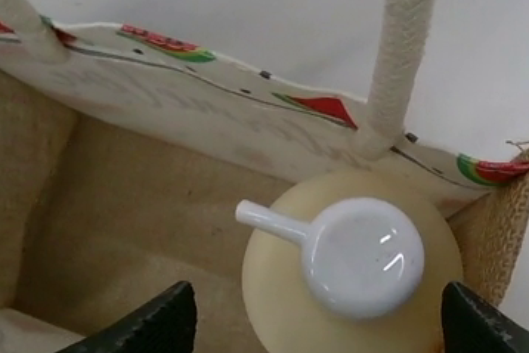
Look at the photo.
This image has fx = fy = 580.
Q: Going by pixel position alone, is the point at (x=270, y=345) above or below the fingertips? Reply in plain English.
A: The point at (x=270, y=345) appears below the fingertips in the photo.
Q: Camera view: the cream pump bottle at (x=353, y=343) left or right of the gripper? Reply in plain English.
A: I'd say right.
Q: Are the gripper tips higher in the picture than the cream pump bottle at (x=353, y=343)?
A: Yes.
